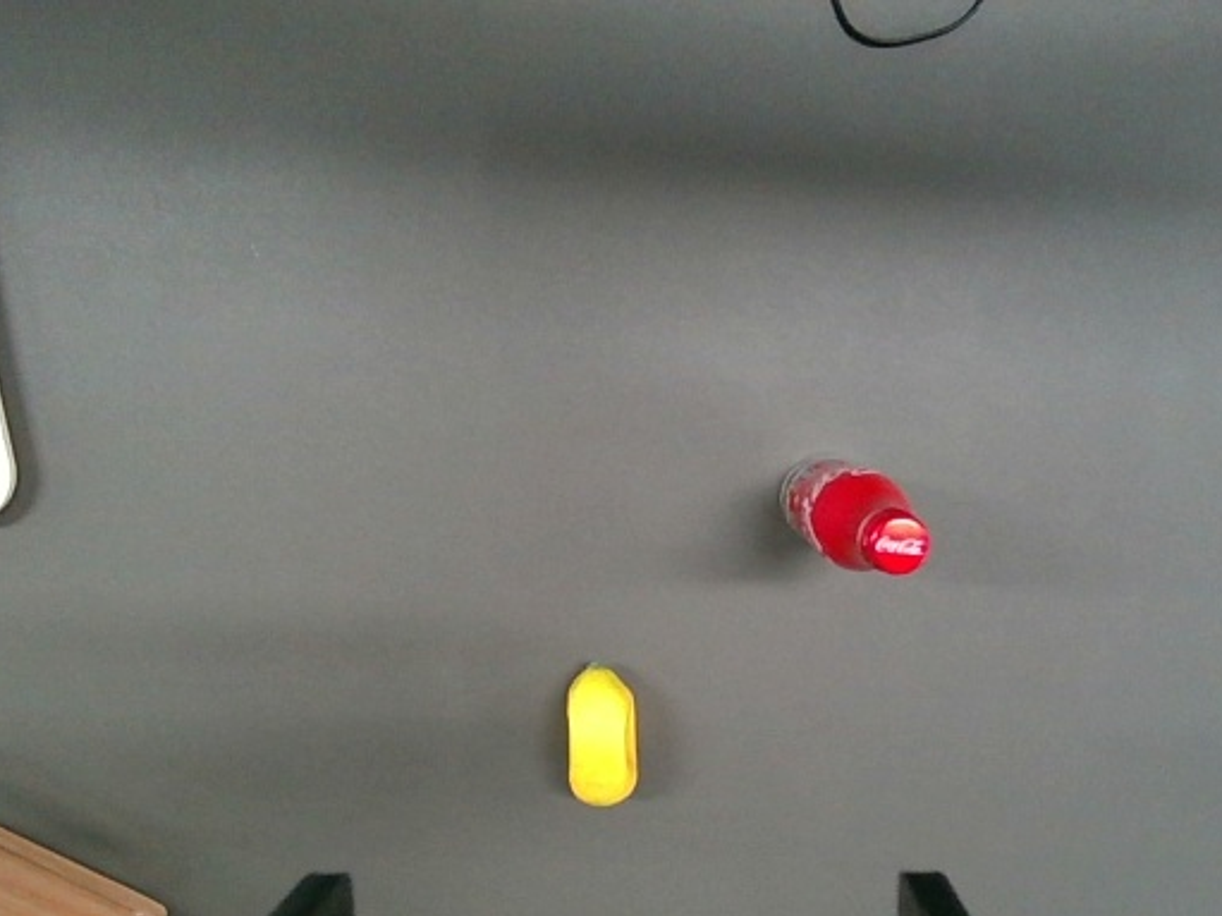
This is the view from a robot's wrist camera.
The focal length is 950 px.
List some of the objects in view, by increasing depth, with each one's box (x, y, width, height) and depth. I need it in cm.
- red coca-cola bottle: [782, 459, 148, 117], 46.5 cm
- yellow object: [567, 665, 72, 141], 58.0 cm

